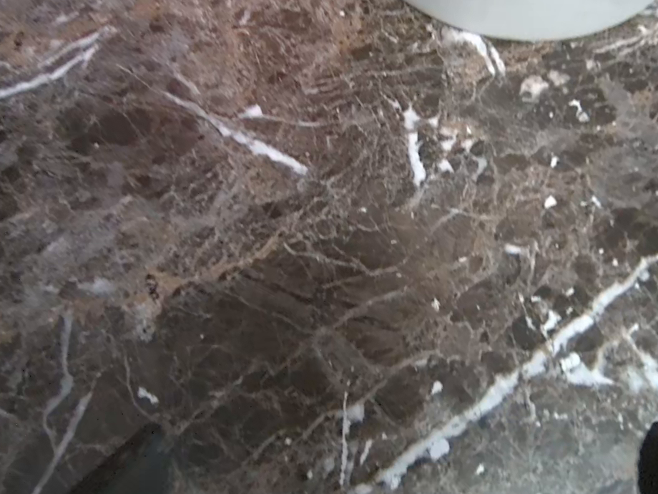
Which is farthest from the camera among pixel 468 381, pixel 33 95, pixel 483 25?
pixel 33 95

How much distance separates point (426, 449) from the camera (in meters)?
0.200

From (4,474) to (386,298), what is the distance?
15.8cm

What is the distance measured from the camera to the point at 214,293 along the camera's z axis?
0.226 metres

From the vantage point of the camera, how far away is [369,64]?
0.244m

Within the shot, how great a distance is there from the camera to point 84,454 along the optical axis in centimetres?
21.7

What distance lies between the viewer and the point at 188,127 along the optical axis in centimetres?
24.7

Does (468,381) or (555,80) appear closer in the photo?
(468,381)

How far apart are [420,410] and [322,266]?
7.0 centimetres

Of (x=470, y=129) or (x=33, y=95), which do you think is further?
(x=33, y=95)

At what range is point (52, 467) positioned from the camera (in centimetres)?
21.7

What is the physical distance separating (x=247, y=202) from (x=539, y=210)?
138 millimetres

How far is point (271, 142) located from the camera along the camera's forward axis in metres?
0.240

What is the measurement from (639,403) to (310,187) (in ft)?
0.547

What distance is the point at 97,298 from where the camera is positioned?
231 millimetres

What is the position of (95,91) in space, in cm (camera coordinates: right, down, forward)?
(-11.6, -7.6, 25.8)

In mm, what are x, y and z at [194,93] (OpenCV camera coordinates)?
(-67, -75, 252)

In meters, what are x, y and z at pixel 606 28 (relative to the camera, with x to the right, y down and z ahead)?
(0.152, -0.111, 0.232)

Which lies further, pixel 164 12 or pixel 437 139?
pixel 164 12

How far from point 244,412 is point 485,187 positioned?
5.43 inches

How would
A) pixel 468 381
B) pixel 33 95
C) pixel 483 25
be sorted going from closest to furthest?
1. pixel 468 381
2. pixel 483 25
3. pixel 33 95

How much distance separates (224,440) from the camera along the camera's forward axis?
211mm
